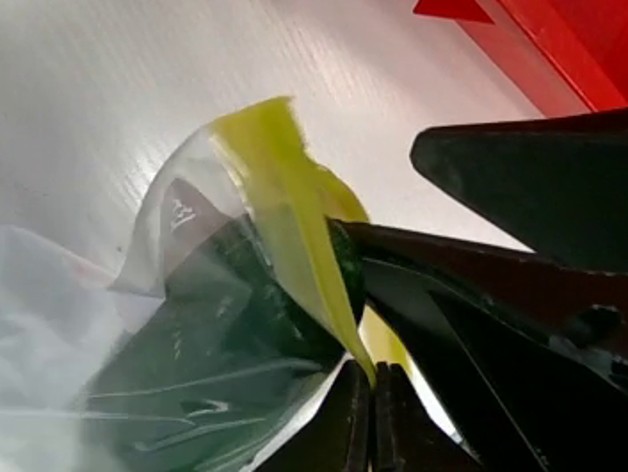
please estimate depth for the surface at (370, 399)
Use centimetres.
It's 11.5 cm away.

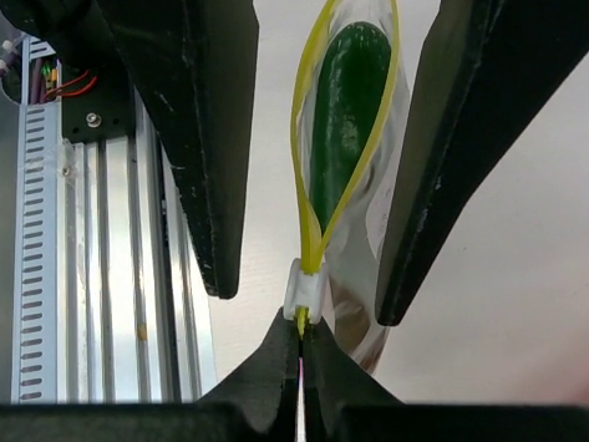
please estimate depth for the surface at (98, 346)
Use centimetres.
It's 39.9 cm away.

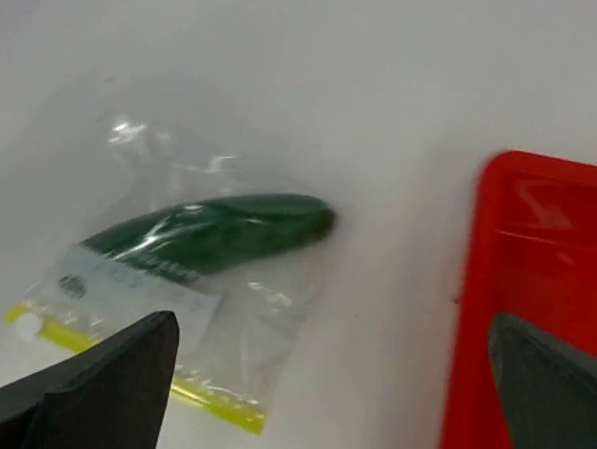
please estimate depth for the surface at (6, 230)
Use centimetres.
It's 38.2 cm away.

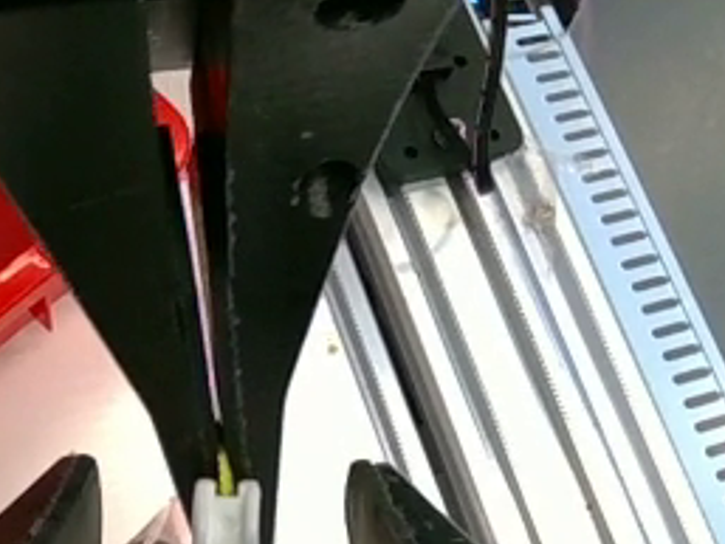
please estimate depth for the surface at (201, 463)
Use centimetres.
It's 15.4 cm away.

